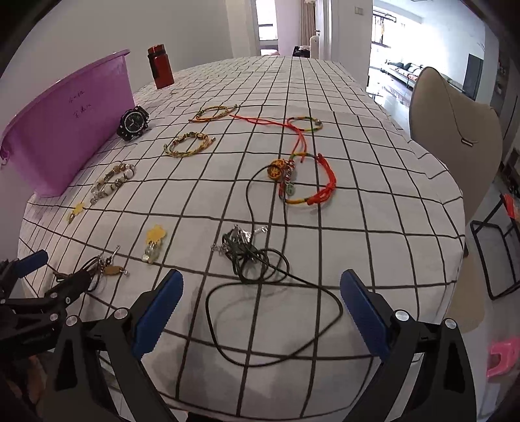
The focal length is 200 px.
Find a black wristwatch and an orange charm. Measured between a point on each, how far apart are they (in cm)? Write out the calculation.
Black wristwatch: at (132, 125), depth ≈ 26.9 cm
Orange charm: at (273, 172), depth ≈ 18.0 cm
Difference across the image ≈ 26.8 cm
Depth difference = 26.9 - 18.0 = 8.9 cm
Total distance = sqrt(difference across the image^2 + depth difference^2) = sqrt(26.8^2 + 8.9^2) = 28.2 cm
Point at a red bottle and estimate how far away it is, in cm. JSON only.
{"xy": [159, 63], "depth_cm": 47.9}
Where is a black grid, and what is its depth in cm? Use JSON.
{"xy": [390, 223], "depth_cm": 14.7}
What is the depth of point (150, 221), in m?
0.167
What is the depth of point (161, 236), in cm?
15.5
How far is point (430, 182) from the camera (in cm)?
17.4
